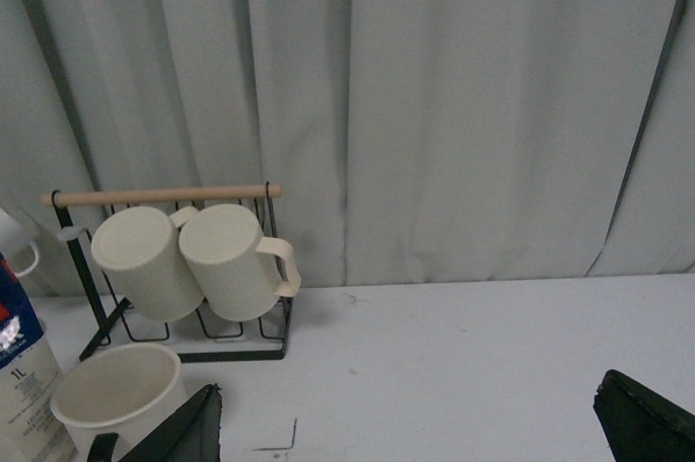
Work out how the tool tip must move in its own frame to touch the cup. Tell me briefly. Travel 0.218 m to the left, 0.213 m down and 0.227 m forward.
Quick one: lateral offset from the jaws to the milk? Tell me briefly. 0.257 m to the left or so.
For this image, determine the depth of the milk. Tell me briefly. Looks like 0.332 m.
